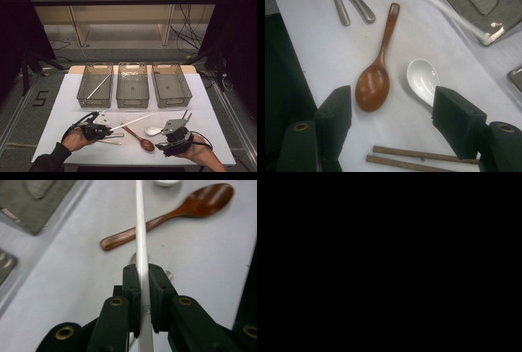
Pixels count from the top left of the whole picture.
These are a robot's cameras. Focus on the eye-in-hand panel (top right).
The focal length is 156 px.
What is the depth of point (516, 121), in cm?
20.8
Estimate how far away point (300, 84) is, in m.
0.227
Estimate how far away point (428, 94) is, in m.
0.198
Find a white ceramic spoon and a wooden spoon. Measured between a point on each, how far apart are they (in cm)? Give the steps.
White ceramic spoon: pixel (423, 81), depth ≈ 20.2 cm
Wooden spoon: pixel (373, 84), depth ≈ 19.0 cm
Offset across the image ≈ 6.4 cm
Depth offset = 20.2 - 19.0 = 1.2 cm
Distance = √(offset across the image² + depth offset²) = √(6.4² + 1.2²) = 6.5 cm
